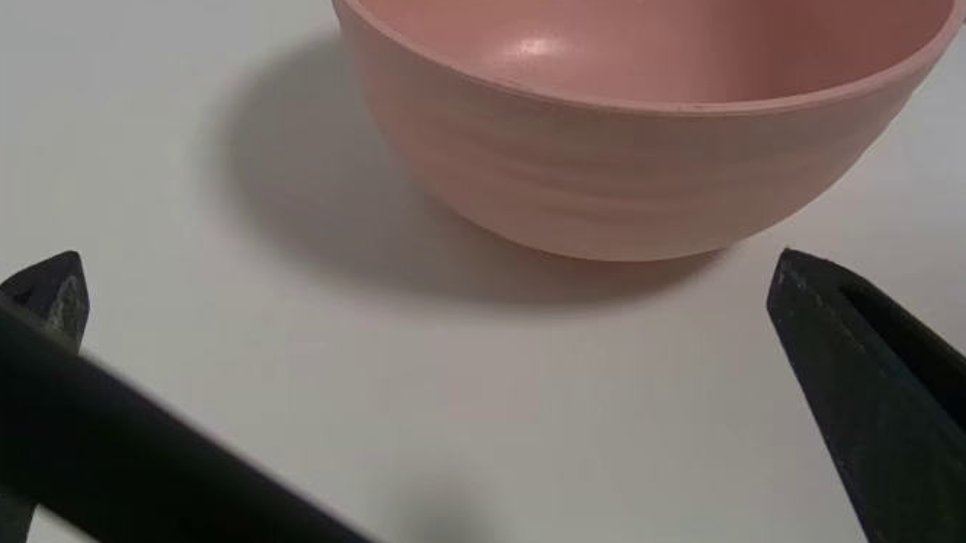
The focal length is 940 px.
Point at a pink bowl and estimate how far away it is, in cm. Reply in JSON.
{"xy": [648, 10], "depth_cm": 29.5}
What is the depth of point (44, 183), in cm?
29.0
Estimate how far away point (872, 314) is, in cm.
10.6
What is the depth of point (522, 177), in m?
0.207
